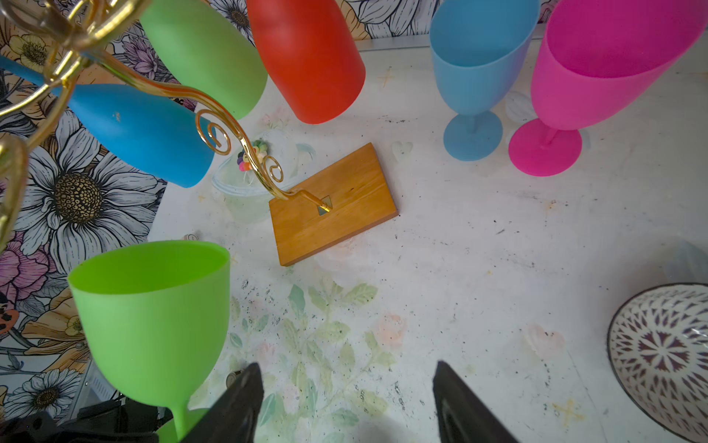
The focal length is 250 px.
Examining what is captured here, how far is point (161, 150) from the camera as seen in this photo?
0.247 meters

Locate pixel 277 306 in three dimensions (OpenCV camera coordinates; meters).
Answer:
(-0.121, 0.118, 0.433)

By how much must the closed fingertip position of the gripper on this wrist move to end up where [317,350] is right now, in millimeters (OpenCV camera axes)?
(-45, 118, 292)

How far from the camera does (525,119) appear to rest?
0.330 metres

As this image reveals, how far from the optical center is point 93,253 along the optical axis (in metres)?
0.593

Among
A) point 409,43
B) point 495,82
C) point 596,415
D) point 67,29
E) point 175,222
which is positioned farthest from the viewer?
point 175,222

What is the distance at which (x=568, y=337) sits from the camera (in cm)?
27.1

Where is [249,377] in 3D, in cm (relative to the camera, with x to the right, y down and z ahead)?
(-3.3, 4.5, 8.4)

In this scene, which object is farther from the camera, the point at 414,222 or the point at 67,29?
the point at 414,222

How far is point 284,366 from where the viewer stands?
405mm

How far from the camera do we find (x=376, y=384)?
1.122 ft

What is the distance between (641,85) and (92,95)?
0.426m

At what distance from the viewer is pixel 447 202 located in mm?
350

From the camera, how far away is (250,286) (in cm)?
46.5

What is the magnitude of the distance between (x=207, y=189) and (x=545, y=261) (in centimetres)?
63.9

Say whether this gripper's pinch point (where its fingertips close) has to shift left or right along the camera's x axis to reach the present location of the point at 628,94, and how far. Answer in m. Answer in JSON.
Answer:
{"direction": "right", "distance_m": 0.199}

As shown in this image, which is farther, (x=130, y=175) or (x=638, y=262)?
(x=130, y=175)

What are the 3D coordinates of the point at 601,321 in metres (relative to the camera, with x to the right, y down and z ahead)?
(0.270, 0.085, 0.262)

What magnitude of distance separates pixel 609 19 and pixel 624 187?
169 millimetres

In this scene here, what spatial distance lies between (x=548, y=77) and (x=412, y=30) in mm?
342

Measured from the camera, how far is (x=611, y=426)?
0.804 ft

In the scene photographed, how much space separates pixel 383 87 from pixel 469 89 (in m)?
0.242

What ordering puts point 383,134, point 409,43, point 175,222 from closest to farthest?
point 383,134 → point 409,43 → point 175,222

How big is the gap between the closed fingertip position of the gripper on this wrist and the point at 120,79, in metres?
0.214

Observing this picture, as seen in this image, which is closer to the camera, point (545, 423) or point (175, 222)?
point (545, 423)

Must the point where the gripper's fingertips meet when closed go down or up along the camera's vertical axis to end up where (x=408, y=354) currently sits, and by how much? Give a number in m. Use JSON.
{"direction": "down", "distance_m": 0.100}

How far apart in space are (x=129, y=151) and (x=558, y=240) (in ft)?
1.528
